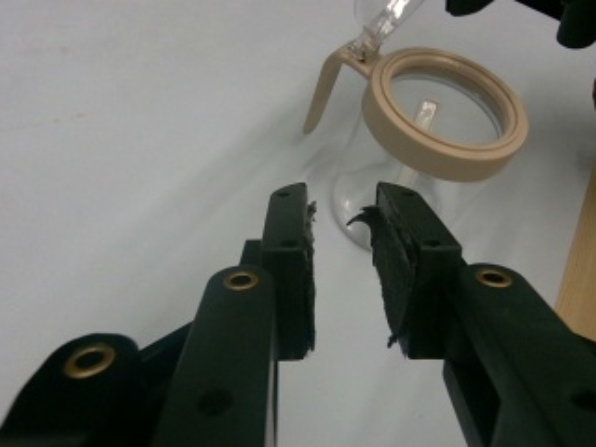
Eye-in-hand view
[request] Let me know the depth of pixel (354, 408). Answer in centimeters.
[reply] 20 centimeters
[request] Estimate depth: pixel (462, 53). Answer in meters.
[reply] 0.40 meters
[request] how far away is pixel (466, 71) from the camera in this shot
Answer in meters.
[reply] 0.21 meters
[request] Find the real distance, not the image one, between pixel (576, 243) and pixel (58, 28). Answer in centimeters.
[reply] 42 centimeters
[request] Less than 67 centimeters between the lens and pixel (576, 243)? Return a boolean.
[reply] true
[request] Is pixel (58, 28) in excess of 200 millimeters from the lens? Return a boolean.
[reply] true
